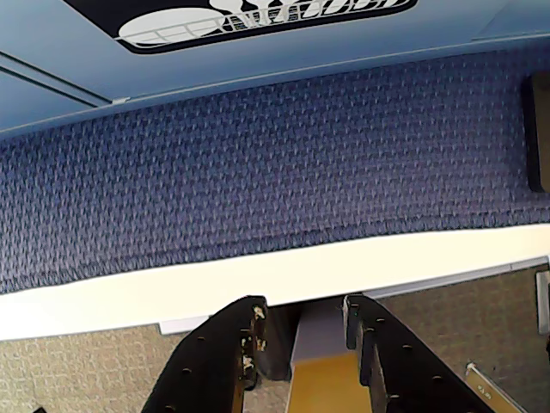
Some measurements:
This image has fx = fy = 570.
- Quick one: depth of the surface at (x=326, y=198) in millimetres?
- 319 millimeters
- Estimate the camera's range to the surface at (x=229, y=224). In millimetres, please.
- 323 millimeters
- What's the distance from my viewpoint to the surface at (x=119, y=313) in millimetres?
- 350 millimeters
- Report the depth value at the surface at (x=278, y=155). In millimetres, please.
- 317 millimeters
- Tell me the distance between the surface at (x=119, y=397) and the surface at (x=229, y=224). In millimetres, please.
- 836 millimeters
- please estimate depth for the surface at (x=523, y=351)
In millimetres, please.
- 1011 millimeters
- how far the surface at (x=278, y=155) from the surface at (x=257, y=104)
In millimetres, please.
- 31 millimeters
